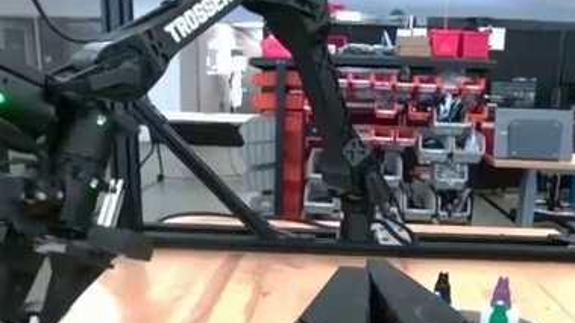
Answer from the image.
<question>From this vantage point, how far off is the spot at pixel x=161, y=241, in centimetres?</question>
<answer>about 77.5 cm</answer>
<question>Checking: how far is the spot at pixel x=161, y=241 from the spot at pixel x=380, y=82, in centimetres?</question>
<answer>about 163.8 cm</answer>
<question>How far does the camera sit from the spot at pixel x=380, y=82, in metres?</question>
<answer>about 2.216 m</answer>
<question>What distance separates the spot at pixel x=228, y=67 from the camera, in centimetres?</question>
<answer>about 466.2 cm</answer>
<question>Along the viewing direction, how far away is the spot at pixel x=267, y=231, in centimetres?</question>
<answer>about 76.2 cm</answer>
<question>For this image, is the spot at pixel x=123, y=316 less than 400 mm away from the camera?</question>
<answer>nope</answer>
